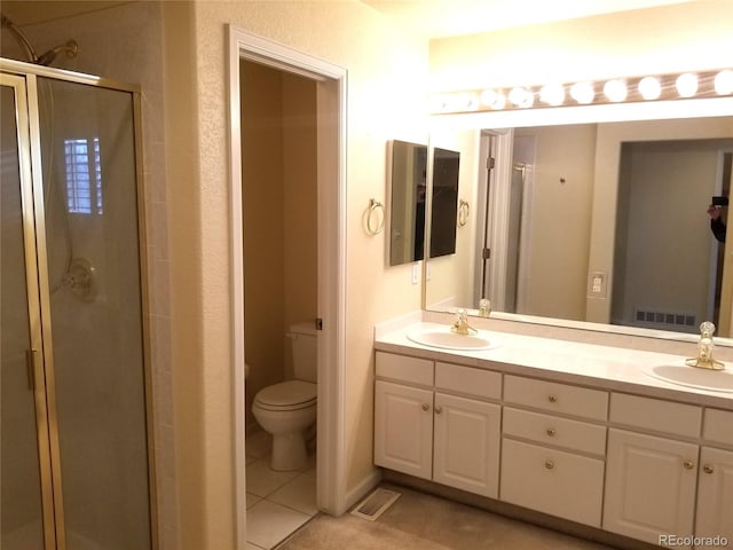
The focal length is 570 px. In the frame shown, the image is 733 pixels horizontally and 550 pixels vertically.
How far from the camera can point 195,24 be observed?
181cm

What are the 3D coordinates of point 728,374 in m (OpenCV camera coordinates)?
(1.56, 0.43, 2.44)

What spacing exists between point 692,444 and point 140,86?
97.7 inches

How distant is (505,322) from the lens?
314 centimetres

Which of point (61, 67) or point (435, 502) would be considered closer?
point (61, 67)

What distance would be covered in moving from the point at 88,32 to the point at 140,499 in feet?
5.76

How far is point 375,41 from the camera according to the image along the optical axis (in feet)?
8.82

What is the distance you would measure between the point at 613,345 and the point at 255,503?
1.97 meters

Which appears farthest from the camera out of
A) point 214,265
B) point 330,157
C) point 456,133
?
point 456,133

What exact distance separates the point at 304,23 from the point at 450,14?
0.86m

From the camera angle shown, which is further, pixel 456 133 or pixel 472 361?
pixel 456 133

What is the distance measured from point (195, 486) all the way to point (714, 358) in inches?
91.5

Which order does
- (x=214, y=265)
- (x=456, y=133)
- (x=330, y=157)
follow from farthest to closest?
(x=456, y=133), (x=330, y=157), (x=214, y=265)

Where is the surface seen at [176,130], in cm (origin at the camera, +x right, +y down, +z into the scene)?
(-64, -49, 191)

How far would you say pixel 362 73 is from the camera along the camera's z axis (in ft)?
8.59

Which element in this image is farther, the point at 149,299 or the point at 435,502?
the point at 435,502

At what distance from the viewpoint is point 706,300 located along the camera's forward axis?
265 cm

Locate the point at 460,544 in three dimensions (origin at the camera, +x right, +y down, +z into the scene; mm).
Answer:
(425, 1213, 2549)

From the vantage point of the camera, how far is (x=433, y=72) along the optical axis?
10.5ft

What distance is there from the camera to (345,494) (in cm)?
278

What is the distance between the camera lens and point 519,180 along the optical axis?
10.1ft

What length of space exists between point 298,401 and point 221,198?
153cm

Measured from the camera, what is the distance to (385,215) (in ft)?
9.58
